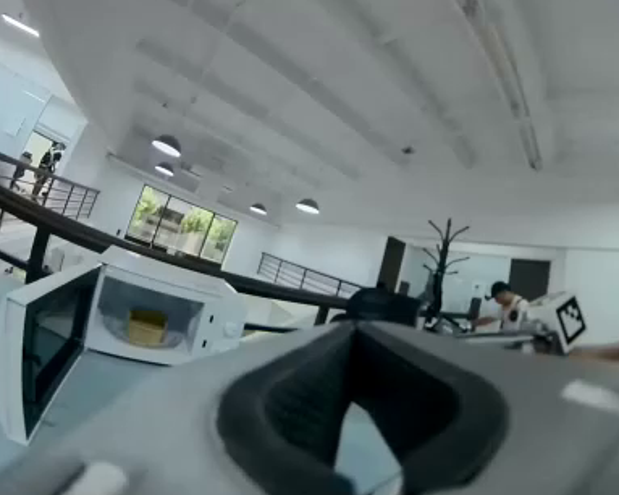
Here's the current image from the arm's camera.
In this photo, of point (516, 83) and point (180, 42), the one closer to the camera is point (516, 83).
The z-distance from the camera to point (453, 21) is 1.65 metres.
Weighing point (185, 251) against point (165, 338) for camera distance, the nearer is point (165, 338).
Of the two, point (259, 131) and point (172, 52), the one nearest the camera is point (172, 52).
